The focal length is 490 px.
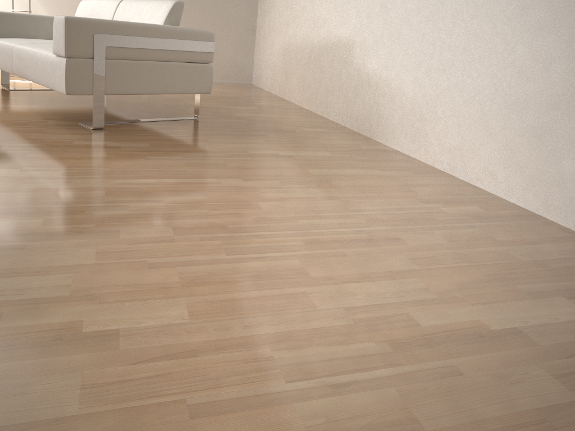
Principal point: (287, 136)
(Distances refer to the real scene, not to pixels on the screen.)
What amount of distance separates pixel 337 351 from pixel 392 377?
109 mm

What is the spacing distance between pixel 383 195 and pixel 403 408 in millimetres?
1162

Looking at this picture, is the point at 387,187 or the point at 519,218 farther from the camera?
the point at 387,187

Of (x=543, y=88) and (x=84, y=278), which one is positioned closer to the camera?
(x=84, y=278)

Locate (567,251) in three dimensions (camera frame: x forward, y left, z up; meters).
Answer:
(1.51, -0.86, -0.35)

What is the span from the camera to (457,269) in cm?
131

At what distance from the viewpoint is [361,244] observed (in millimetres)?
1419

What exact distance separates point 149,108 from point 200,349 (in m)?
2.79

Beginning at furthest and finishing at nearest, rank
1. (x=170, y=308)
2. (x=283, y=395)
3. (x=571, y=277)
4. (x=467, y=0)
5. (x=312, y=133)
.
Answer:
(x=312, y=133) → (x=467, y=0) → (x=571, y=277) → (x=170, y=308) → (x=283, y=395)

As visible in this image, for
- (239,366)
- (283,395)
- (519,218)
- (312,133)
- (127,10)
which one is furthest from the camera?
(127,10)

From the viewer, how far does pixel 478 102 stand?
2177 mm

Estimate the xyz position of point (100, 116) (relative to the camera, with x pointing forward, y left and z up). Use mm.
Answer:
(2618, 994, 109)

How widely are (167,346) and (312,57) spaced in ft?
11.1

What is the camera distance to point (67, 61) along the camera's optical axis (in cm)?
245

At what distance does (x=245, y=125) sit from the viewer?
123 inches

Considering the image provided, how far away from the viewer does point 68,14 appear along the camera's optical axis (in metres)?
5.13

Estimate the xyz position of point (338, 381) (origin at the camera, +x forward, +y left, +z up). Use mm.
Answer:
(834, -86, -416)

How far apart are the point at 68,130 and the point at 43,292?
168cm

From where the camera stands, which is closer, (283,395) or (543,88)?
(283,395)

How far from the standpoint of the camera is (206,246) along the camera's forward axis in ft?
4.31

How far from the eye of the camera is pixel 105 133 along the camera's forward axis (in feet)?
8.35

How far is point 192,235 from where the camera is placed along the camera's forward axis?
137 centimetres

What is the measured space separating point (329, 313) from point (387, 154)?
1720mm
